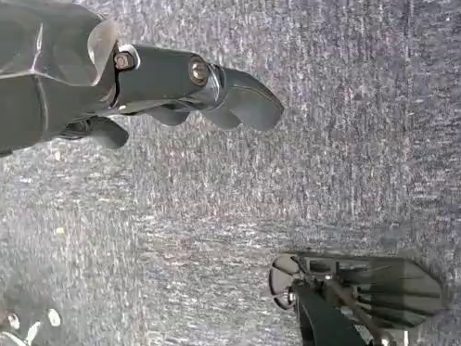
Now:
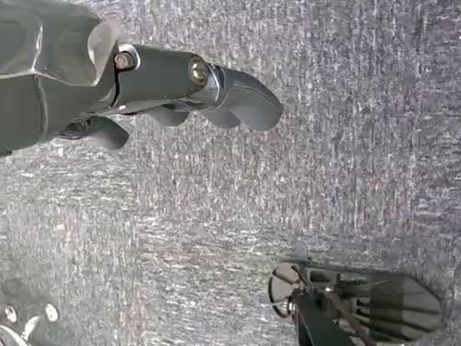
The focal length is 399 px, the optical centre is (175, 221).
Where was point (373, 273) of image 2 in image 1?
[372, 259]
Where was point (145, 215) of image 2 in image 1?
[143, 214]
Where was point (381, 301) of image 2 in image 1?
[382, 287]
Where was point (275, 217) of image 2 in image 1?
[272, 209]
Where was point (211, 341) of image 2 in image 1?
[214, 338]
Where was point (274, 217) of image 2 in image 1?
[271, 209]
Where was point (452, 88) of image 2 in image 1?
[441, 70]
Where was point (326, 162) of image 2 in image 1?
[320, 151]
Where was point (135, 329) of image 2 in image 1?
[138, 330]
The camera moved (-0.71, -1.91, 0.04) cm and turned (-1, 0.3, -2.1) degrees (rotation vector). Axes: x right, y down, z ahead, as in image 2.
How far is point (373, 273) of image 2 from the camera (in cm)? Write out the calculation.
In image 1: (372, 259)
Lens distortion: small
With the camera's turn undone = (372, 259) rotated by (1, -0.3, 2.1) degrees = (368, 259)
Disparity in y = 259 - 273 = -14 px
Pixels from centre = 259 - 221 = 38 px
Depth = (focal length · move down - pixels from centre · move ahead) / disparity = (399 · (-1.91) - 38 · 0.04) / (-14) = (-762.09 - 1.52) / (-14) = -763.61 / (-14) = 54.5 cm
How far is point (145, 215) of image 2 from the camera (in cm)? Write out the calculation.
In image 1: (143, 214)
Lens distortion: small
With the camera's turn undone = (143, 214) rotated by (1, -0.3, 2.1) degrees = (141, 206)
Disparity in y = 206 - 215 = -9 px, too small to triangulate
Depth by eye ≈ 79.4 cm
